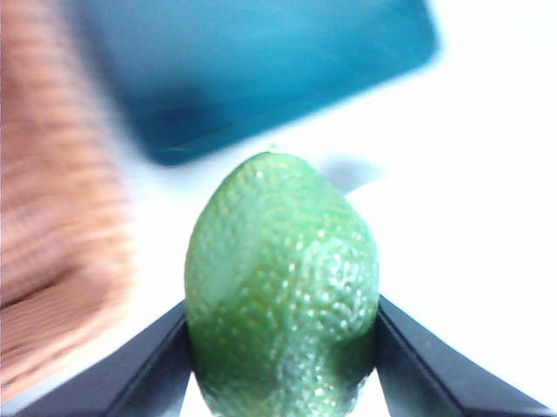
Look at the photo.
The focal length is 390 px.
how far away is the pebbly oval avocado at (279,287) from the camera in this shot
Options: 0.042 meters | 0.082 meters | 0.022 meters | 0.011 meters
0.082 meters
how far away is the point at (338,117) from the camera in this shot
Options: 1.540 meters | 0.314 meters | 0.533 meters | 0.906 meters
0.314 meters
how far away is the point at (23,111) from the camera in this shot
Options: 0.492 meters | 0.130 meters | 0.316 meters | 0.202 meters
0.202 meters
how far away is the point at (338,245) from the camera in this shot
Options: 0.086 meters | 0.161 meters
0.086 meters
how far away is the point at (32,128) from the camera in this shot
Options: 0.317 meters | 0.210 meters | 0.140 meters
0.210 meters
